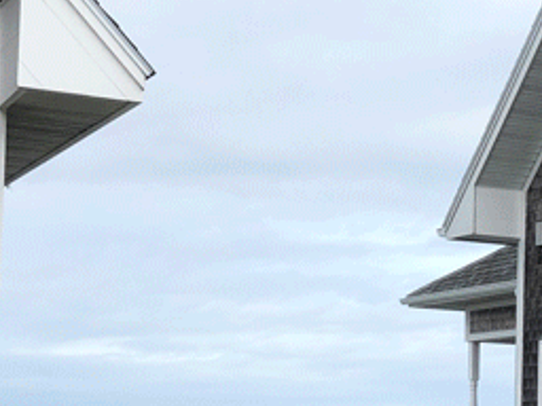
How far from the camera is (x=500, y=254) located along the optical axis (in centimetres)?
1964

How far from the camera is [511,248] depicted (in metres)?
19.3

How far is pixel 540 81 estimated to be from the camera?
15.1m

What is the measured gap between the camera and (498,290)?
18.0 m

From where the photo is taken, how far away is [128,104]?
8744 millimetres

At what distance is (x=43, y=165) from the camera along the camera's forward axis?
11.0 metres

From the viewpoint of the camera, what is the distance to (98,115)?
9.10 m

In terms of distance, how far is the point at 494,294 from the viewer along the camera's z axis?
18350 mm
